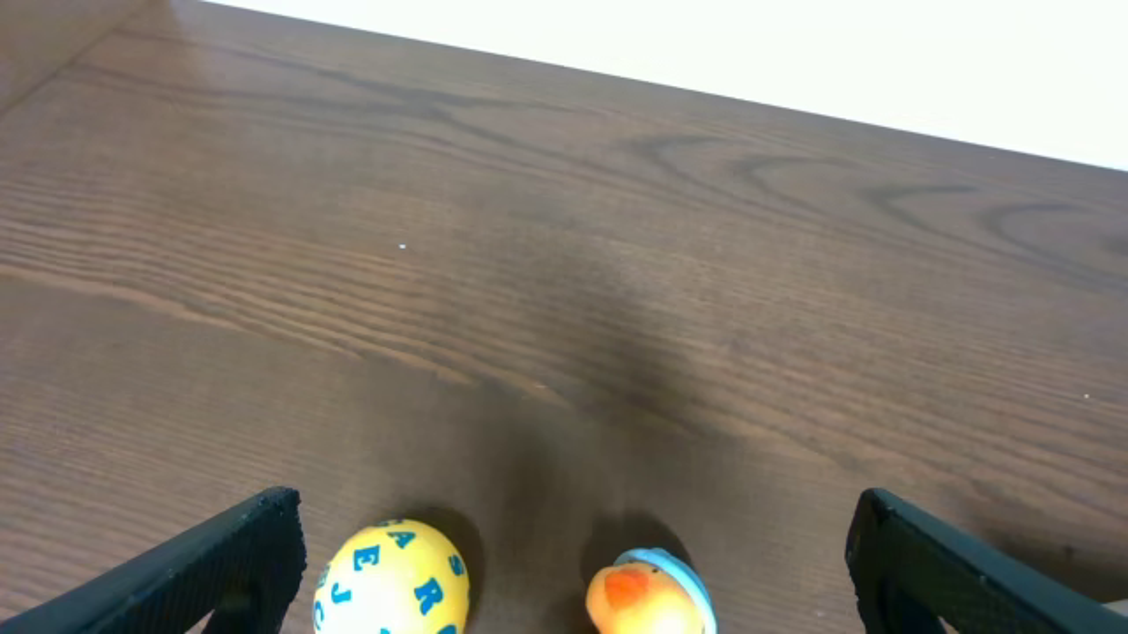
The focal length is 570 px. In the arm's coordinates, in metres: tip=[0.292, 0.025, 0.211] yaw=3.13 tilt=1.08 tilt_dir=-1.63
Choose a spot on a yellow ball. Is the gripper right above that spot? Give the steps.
Yellow ball: pixel (393, 583)
Going straight down, the gripper lands: below the image
Error right in the image ≈ -0.057 m
Error up in the image ≈ 0.018 m
Image right, in the arm's axes = (cos(yaw), sin(yaw)) = (cos(3.13), sin(3.13)) = (-1.000, 0.012)
Image up, in the arm's axes = (-sin(yaw), cos(yaw)) = (-0.012, -1.000)
Move = error right × image right + error up × image up = -0.057 × (-1.000, 0.012) + 0.018 × (-0.012, -1.000) = (0.057, -0.019) m
Goal = tip + move = (0.292, 0.025) + (0.057, -0.019) = (0.349, 0.006) m
Distance to move = √(0.057² + (-0.019)²) = 0.060 m
Lined up (within 0.02 m)? 0.060 ≥ 0.02, so no
